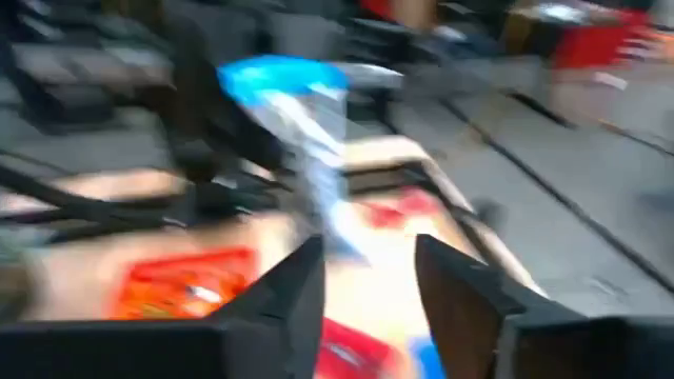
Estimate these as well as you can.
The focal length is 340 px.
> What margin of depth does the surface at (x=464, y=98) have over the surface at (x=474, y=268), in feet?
~10.2 feet
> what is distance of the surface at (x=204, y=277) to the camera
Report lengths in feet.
~1.3 feet
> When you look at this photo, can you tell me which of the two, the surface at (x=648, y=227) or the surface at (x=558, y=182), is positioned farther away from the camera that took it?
the surface at (x=558, y=182)
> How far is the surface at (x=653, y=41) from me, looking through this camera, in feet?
~11.2 feet
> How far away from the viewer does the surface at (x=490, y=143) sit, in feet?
~8.2 feet
